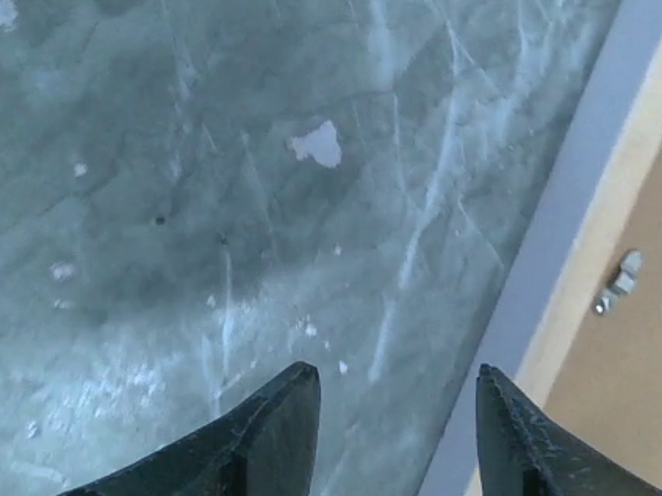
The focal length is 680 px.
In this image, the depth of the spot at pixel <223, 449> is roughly 9.5 centimeters.
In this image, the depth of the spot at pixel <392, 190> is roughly 17.5 centimeters.
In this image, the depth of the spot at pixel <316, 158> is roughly 16.6 centimeters.
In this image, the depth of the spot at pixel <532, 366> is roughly 18.5 centimeters.
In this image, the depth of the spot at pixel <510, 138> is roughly 18.1 centimeters.
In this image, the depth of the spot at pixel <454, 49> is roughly 16.8 centimeters.
